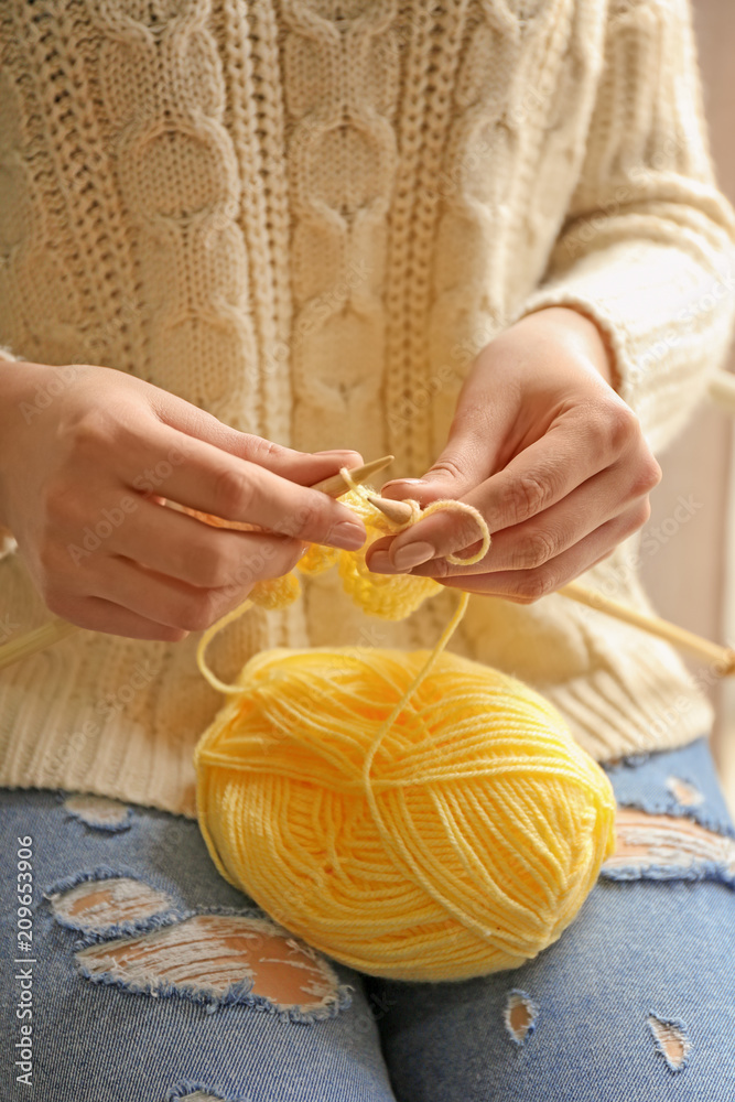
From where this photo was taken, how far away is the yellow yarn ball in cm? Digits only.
37.8

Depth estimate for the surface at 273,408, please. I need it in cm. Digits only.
45.8

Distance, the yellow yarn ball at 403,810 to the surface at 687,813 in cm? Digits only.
12.7

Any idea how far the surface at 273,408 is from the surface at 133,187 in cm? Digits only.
9.5

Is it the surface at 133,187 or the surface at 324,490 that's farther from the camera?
surface at 133,187

